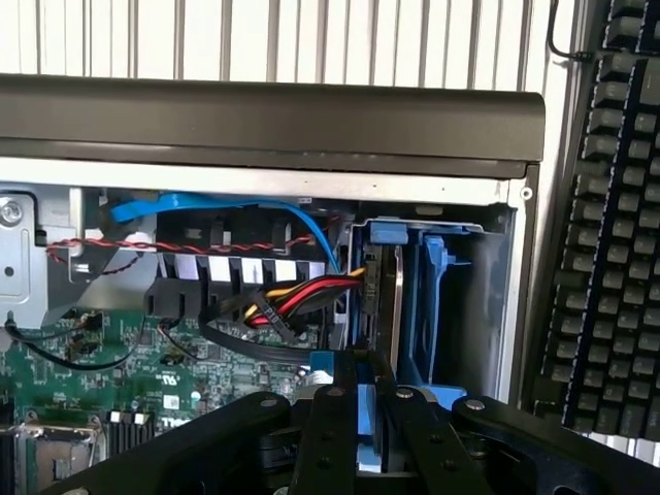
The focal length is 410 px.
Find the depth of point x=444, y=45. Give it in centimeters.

32.9

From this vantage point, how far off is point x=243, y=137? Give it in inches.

6.6

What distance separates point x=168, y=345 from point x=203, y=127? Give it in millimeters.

231

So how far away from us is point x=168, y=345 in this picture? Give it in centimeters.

33.9

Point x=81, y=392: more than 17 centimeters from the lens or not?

yes

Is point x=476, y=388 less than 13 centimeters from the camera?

no

